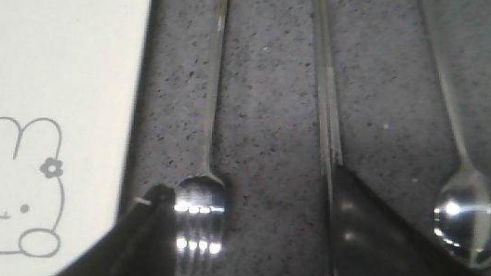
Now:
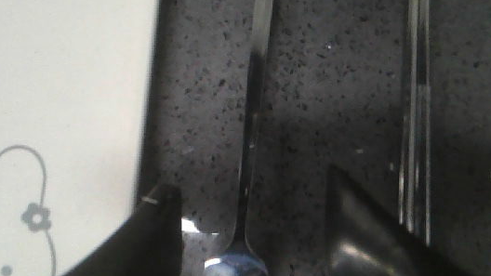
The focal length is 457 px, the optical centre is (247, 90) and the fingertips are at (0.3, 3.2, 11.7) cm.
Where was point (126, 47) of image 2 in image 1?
[125, 52]
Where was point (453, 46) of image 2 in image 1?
[347, 46]
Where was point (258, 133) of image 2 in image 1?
[217, 104]
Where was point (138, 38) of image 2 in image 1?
[133, 46]
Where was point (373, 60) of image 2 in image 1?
[295, 56]
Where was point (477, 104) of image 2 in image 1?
[368, 81]
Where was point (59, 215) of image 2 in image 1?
[68, 165]
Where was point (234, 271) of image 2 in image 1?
[200, 188]
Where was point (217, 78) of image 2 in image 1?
[188, 71]
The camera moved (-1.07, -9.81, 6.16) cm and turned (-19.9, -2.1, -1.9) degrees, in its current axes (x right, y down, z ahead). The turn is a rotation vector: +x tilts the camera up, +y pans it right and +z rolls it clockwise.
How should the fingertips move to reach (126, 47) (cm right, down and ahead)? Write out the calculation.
Same point in image 1: (125, 52)
Lens distortion: small
Without the rotation = (125, 52) rotated by (19.9, 2.1, 1.9) degrees = (136, -123)
Parallax in y = -123 − 47 = -170 px
Pixels from centre = -123 − 90 = -213 px
Depth = (focal length × move down − pixels from centre × move ahead) ÷ parallax = (457 × (-9.81) − (-213) × 6.16) ÷ (-170) = (-4483.17 − (-1312.08)) ÷ (-170) = -3171.09 ÷ (-170) = 18.7 cm
Right of the camera = (x − centre x) × depth ÷ focal length = (126 − 247) × 18.7 ÷ 457 = -5.0 cm
Down from the camera = (y − centre y) × depth ÷ focal length = (47 − 90) × 18.7 ÷ 457 = -1.8 cm
Offset = (right, down, depth) − fingertips = (-5.0, -1.8, 18.7) − (0.3, 3.2, 11.7) = (-5.3, -5.0, 7.0) cm
If I closed now, would that point be between the fingertips? no
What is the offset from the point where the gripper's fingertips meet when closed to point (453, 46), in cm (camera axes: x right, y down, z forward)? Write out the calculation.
Same point in image 1: (347, 46)
Lens distortion: small
Without the rotation = (347, 46) rotated by (19.9, 2.1, 1.9) degrees = (380, -124)
Parallax in y = -124 − 46 = -170 px
Pixels from centre = -124 − 90 = -214 px
Depth = (focal length × move down − pixels from centre × move ahead) ÷ parallax = (457 × (-9.81) − (-214) × 6.16) ÷ (-170) = (-4483.17 − (-1318.24)) ÷ (-170) = -3164.93 ÷ (-170) = 18.6 cm
Right of the camera = (x − centre x) × depth ÷ focal length = (453 − 247) × 18.6 ÷ 457 = 8.4 cm
Down from the camera = (y − centre y) × depth ÷ focal length = (46 − 90) × 18.6 ÷ 457 = -1.8 cm
Offset = (right, down, depth) − fingertips = (8.4, -1.8, 18.6) − (0.3, 3.2, 11.7) = (8.1, -5.0, 6.9) cm
If I closed now, would that point be between the fingertips? no
